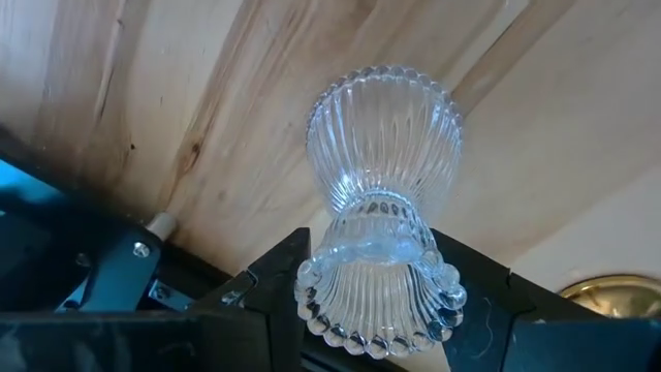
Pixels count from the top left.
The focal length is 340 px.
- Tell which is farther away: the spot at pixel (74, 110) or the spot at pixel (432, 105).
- The spot at pixel (74, 110) lies farther out.
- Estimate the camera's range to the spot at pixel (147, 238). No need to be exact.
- Depth: 175 millimetres.
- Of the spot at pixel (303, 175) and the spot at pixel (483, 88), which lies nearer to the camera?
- Should be the spot at pixel (483, 88).
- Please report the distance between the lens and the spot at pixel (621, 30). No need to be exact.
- The depth is 115 millimetres.
